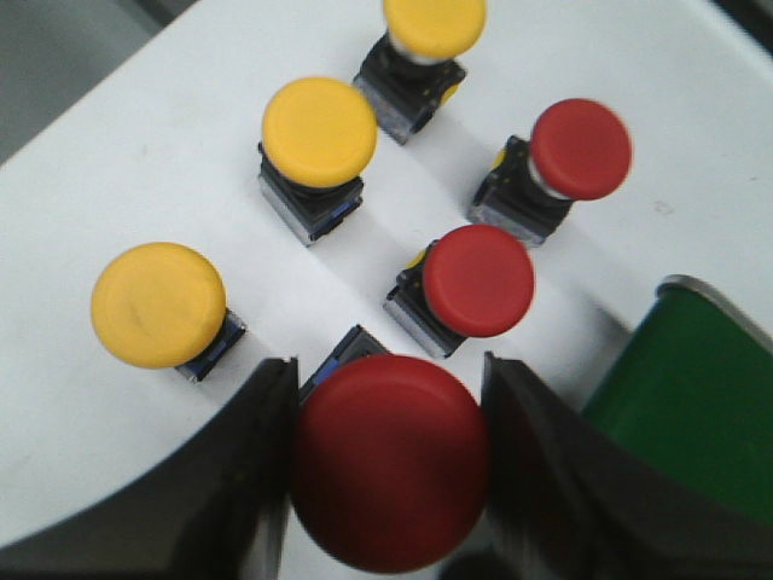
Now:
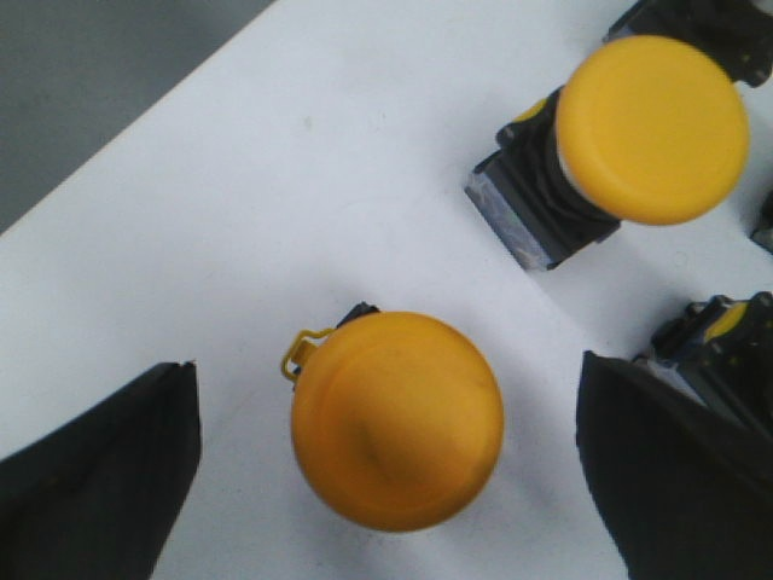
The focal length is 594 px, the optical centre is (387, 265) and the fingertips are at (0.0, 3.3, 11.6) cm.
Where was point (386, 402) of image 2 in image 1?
[147, 291]
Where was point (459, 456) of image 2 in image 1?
[191, 318]
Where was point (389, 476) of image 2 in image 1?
[148, 332]
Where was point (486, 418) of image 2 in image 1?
[209, 298]
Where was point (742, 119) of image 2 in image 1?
[371, 120]
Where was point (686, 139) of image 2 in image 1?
[336, 133]
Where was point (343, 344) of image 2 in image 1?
[123, 260]
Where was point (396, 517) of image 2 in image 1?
[153, 356]
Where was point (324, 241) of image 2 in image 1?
[156, 234]
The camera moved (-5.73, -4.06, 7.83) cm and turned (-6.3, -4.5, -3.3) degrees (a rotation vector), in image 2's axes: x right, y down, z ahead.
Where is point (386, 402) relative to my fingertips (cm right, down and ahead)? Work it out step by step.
Same point in image 1: (147, 291)
Lens distortion: small
With the camera's turn undone = (147, 291) rotated by (6.3, 4.5, 3.3) degrees = (200, 214)
Shift in y = 214 - 402 = -188 px
Pixels from centre = 214 - 265 = -51 px
Depth = (focal length * move down - pixels from centre * move ahead) / shift = (594 * (-4.06) - (-51) * 7.83) / (-188) = (-2411.64 - (-399.33)) / (-188) = -2012.31 / (-188) = 10.7 cm
Right of the camera = (x - centre x) * depth / focal length = (386 - 387) * 10.7 / 594 = 0.0 cm
Down from the camera = (y - centre y) * depth / focal length = (402 - 265) * 10.7 / 594 = 2.5 cm
Offset = (right, down, depth) - fingertips = (0.0, 2.5, 10.7) - (0.0, 3.3, 11.6) = (0.0, -0.8, -0.9) cm
Would closing now pinch that exact spot? maybe
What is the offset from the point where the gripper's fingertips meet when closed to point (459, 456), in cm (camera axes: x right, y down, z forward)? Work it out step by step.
Same point in image 1: (191, 318)
Lens distortion: small
With the camera's turn undone = (191, 318) rotated by (6.3, 4.5, 3.3) degrees = (241, 242)
Shift in x = 241 - 459 = -218 px
Pixels from centre = 241 - 387 = -146 px
Depth = (focal length * move right - pixels from centre * move ahead) / shift = (594 * (-5.73) - (-146) * 7.83) / (-218) = (-3403.62 - (-1143.18)) / (-218) = -2260.44 / (-218) = 10.4 cm
Right of the camera = (x - centre x) * depth / focal length = (459 - 387) * 10.4 / 594 = 1.3 cm
Down from the camera = (y - centre y) * depth / focal length = (456 - 265) * 10.4 / 594 = 3.3 cm
Offset = (right, down, depth) - fingertips = (1.3, 3.3, 10.4) - (0.0, 3.3, 11.6) = (1.3, 0.0, -1.2) cm
Would closing now pinch that exact spot? yes
